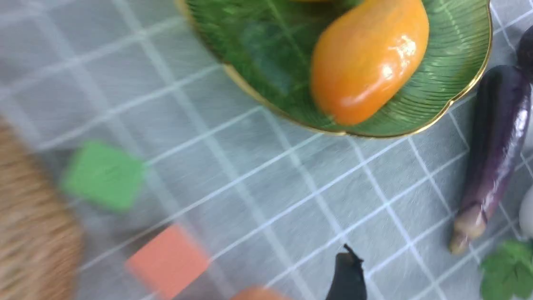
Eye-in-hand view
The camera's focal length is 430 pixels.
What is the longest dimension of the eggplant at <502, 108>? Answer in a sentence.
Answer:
The real-world length of the eggplant at <502, 108> comes to approximately 0.158 m.
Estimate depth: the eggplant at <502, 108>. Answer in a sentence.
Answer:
From the look of it, the eggplant at <502, 108> is 0.381 m from the camera.
